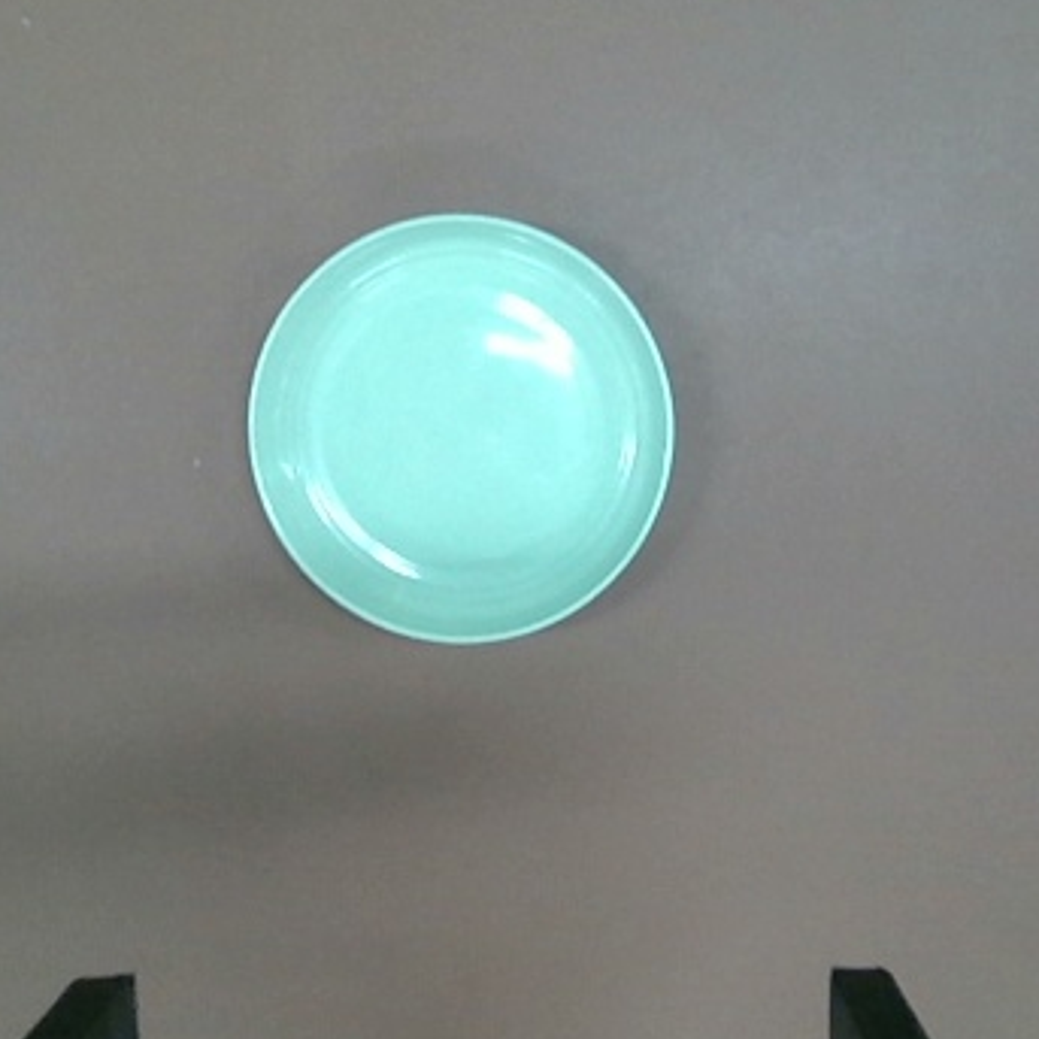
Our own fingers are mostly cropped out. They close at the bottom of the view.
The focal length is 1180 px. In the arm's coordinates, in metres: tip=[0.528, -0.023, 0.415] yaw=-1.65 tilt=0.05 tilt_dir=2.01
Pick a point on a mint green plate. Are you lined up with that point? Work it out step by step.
Mint green plate: at (464, 422)
Going straight down, the gripper lands at: (569, 570)
Gap right in the image ≈ -0.050 m
Gap up in the image ≈ 0.070 m
Image right, in the arm's axes = (cos(yaw), sin(yaw)) = (cos(-1.65), sin(-1.65)) = (-0.079, -0.997)
Image up, in the arm's axes = (-sin(yaw), cos(yaw)) = (0.997, -0.079)
Move = gap right × image right + gap up × image up = -0.050 × (-0.079, -0.997) + 0.070 × (0.997, -0.079) = (0.074, 0.044) m
New position = tip + move = (0.528, -0.023) + (0.074, 0.044) = (0.602, 0.021) m
Distance to move = √(0.074² + 0.044²) = 0.086 m
Lined up (within 0.02 m)? 0.086 ≥ 0.02, so no
